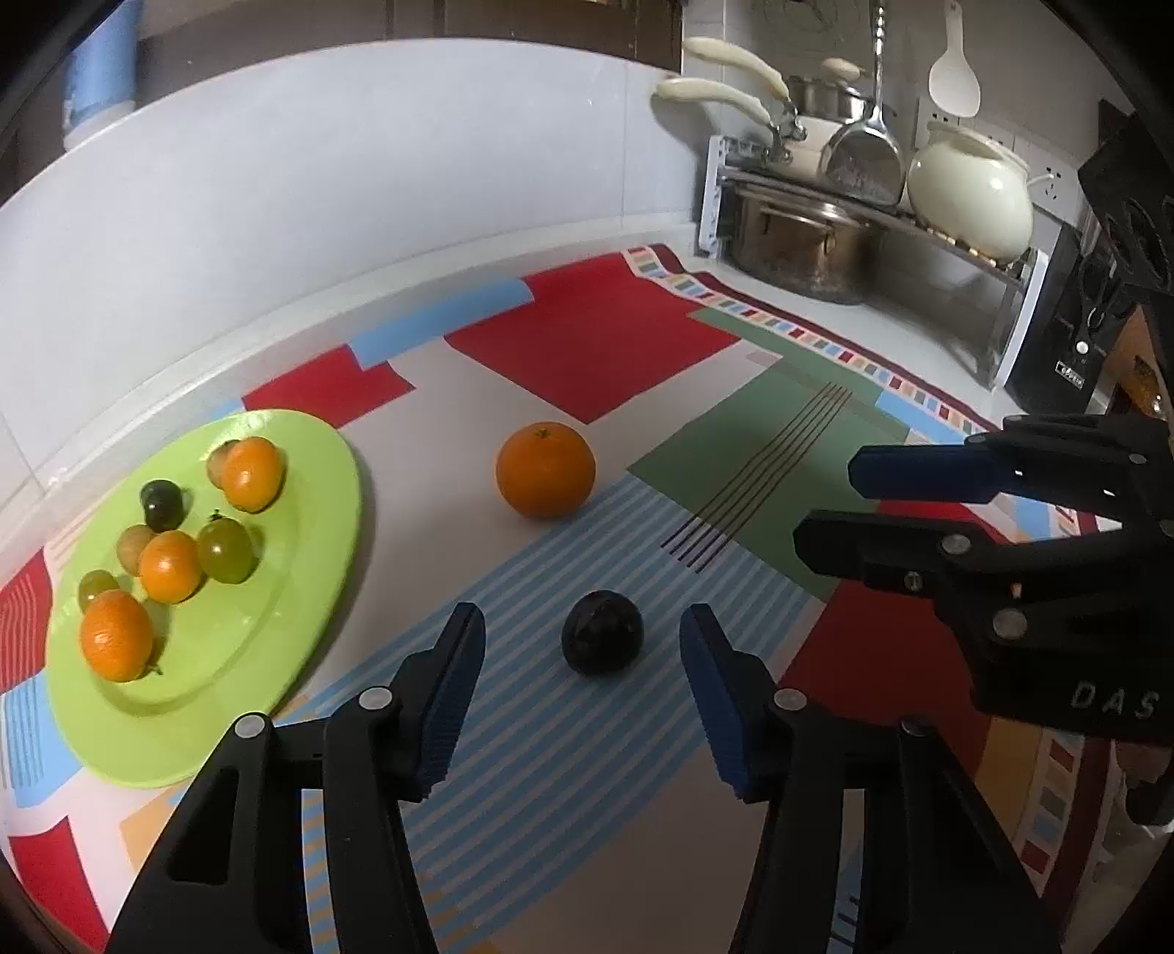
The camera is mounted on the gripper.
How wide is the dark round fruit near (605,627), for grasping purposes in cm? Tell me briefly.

That'd be about 2.5 cm.

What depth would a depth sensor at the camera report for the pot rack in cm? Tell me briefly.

It's 40.8 cm away.

